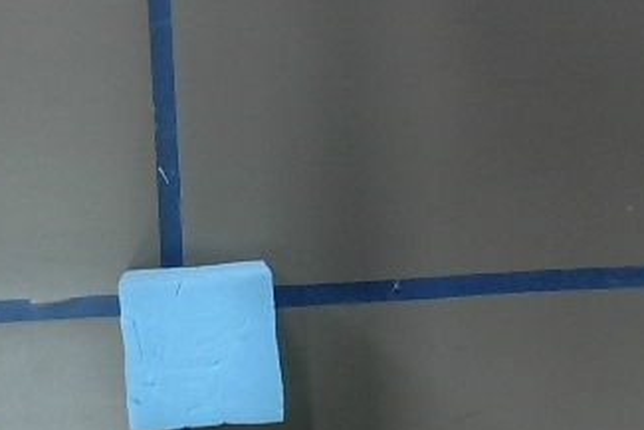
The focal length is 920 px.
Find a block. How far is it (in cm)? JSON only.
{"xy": [199, 323], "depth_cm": 35.4}
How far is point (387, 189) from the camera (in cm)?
41.1
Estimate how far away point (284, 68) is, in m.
0.40
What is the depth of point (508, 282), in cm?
41.9
